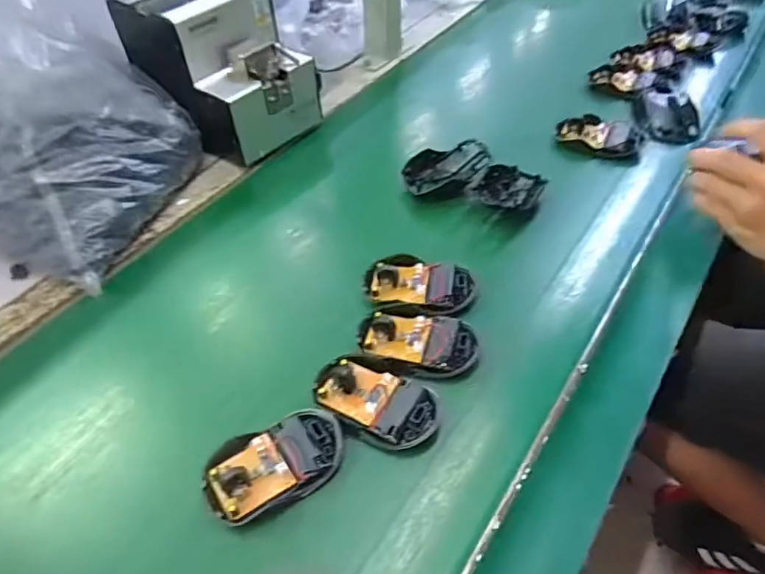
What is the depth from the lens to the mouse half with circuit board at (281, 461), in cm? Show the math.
Opposite edges: (205, 496), (343, 434)
Real size parallel to the image plane ≈ 10.3 cm
Size in pixels = √((343 − 205)² + (496 − 434)²) = 151 px
Focal length ≈ 530 px
Depth = focal length × real size / size in pixels = 530 × 10.3 / 151 = 36.2 cm
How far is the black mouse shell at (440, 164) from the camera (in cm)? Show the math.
Opposite edges: (402, 180), (490, 152)
Real size parallel to the image plane ≈ 9.6 cm
Size in pixels = √((490 − 402)² + (180 − 152)²) = 92 px
Depth = focal length × real size / size in pixels = 530 × 9.6 / 92 = 55.3 cm
